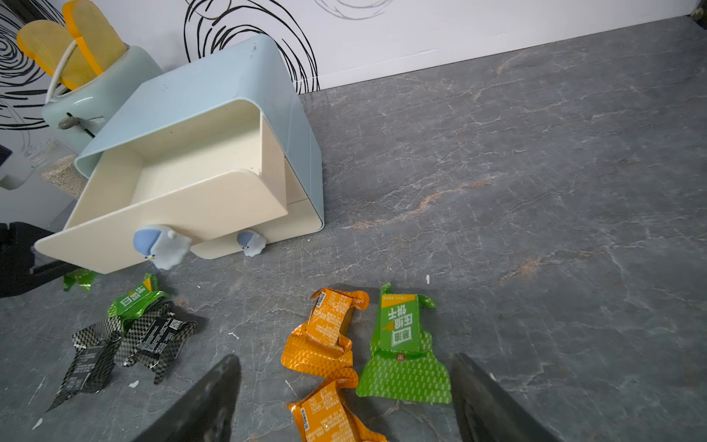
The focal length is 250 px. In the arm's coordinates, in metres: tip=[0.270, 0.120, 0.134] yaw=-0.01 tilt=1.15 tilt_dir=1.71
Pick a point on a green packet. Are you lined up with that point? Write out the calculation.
Green packet: at (401, 333)
Going straight down, the gripper lands at: (396, 393)
Offset right in the image ≈ 0.010 m
Offset up in the image ≈ 0.037 m
Image right, in the arm's axes = (cos(yaw), sin(yaw)) = (cos(-0.01), sin(-0.01)) = (1.000, -0.010)
Image up, in the arm's axes = (-sin(yaw), cos(yaw)) = (0.010, 1.000)
Move = offset right × image right + offset up × image up = 0.010 × (1.000, -0.010) + 0.037 × (0.010, 1.000) = (0.010, 0.037) m
New position = tip + move = (0.270, 0.120) + (0.010, 0.037) = (0.280, 0.157) m
Length of the move = √(0.010² + 0.037²) = 0.038 m
Lined up (within 0.02 m)? 0.038 ≥ 0.02, so no
